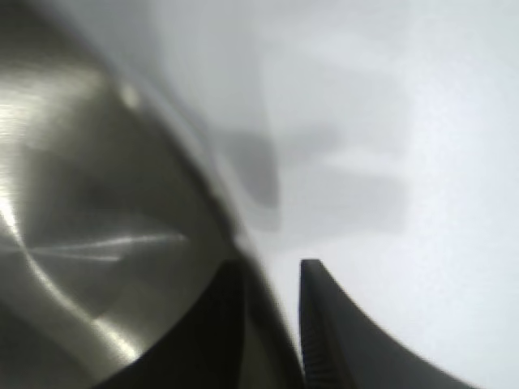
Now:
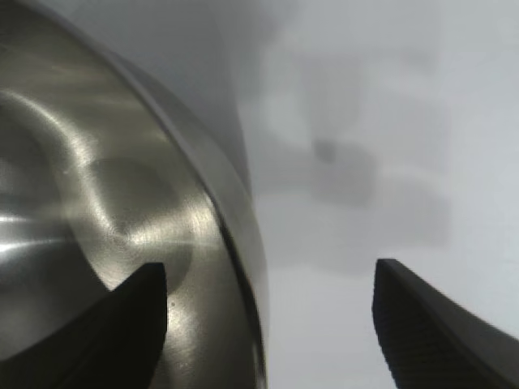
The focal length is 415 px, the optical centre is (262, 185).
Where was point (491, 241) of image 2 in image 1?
[334, 189]
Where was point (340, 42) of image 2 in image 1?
out of view
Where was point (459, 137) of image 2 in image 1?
[300, 74]
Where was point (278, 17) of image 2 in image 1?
out of view
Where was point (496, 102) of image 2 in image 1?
[338, 33]
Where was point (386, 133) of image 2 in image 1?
[221, 68]
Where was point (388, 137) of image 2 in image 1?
[224, 73]
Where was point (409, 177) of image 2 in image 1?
[250, 121]
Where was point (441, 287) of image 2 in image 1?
[287, 240]
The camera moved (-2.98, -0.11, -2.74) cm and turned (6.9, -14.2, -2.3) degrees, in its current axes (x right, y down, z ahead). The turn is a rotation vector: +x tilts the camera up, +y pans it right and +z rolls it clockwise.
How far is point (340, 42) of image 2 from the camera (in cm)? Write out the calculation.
Same point in image 1: out of view, so can't triangulate
Depth ≈ 18.6 cm
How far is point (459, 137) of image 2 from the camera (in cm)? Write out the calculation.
Same point in image 1: (300, 74)
Lens distortion: small
With the camera's turn undone = (300, 74) rotated by (-6.9, 14.2, 2.3) degrees = (410, 125)
Disparity in x = 410 - 459 = -49 px
Pixels from centre = 410 - 262 = 148 px
Depth = (focal length · move right - pixels from centre · move ahead) / disparity = (415 · (-2.98) - 148 · (-2.74)) / (-49) = (-1236.7 - (-405.52)) / (-49) = -831.18 / (-49) = 17.0 cm
